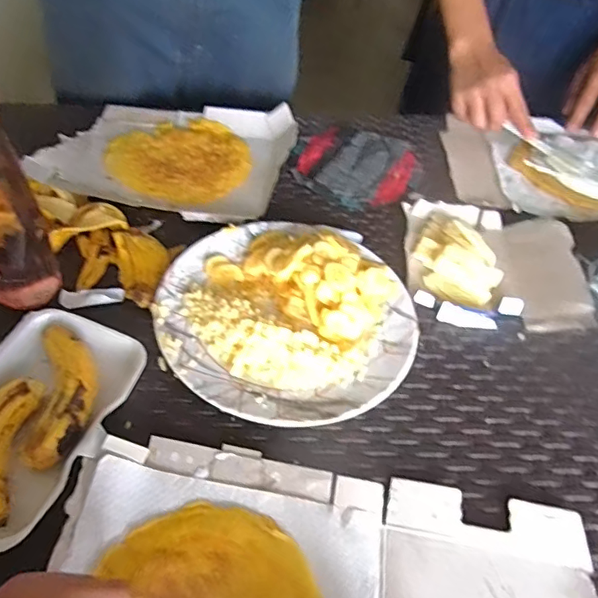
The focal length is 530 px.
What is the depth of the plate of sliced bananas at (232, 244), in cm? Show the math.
Edge pixels: (152, 323), (418, 323)
Physical size ≈ 23.4 cm
Size in pixels = 418 − 152 = 266 px
Distance from the camera = focal length × physical size / size in pixels = 530 × 23.4 / 266 = 46.6 cm
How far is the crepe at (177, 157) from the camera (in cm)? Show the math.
Edge pixels: (106, 171), (250, 149)
Physical size ≈ 17.6 cm
Size in pixels = √((250 − 106)² + (171 − 149)²) = 146 px
Distance from the camera = focal length × physical size / size in pixels = 530 × 17.6 / 146 = 63.9 cm
